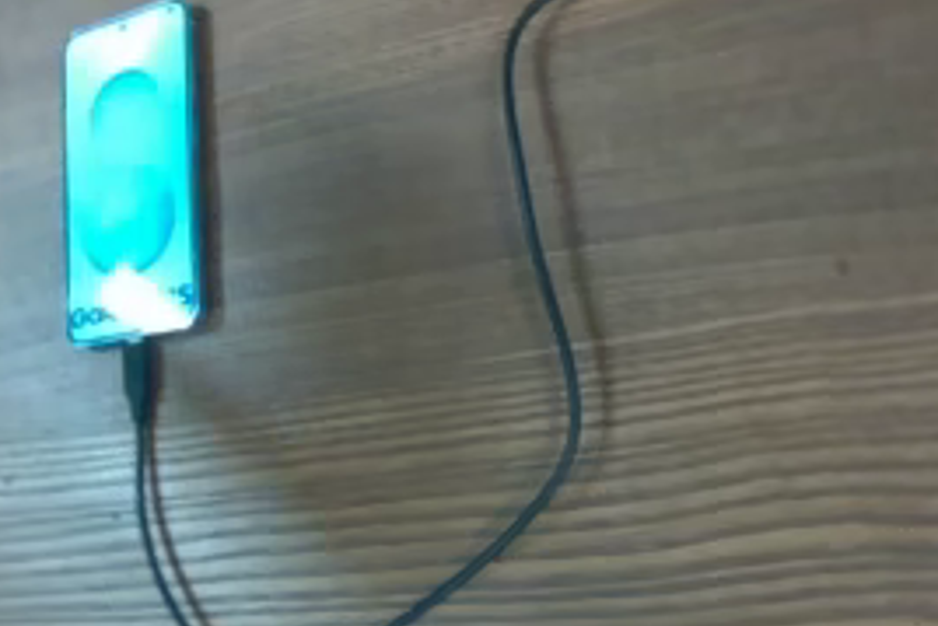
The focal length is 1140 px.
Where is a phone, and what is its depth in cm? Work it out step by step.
Pixel: (127, 57)
Endpoints: (127, 16), (136, 338)
Apparent span = sqrt((136 - 127)^2 + (338 - 16)^2) = 322 px
True span ≈ 14.6 cm
Distance from the camera = focal length * true span / apparent span = 1140 * 14.6 / 322 = 51.7 cm
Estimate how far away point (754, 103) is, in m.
0.391
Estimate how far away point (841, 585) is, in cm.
36.3
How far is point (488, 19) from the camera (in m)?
0.437
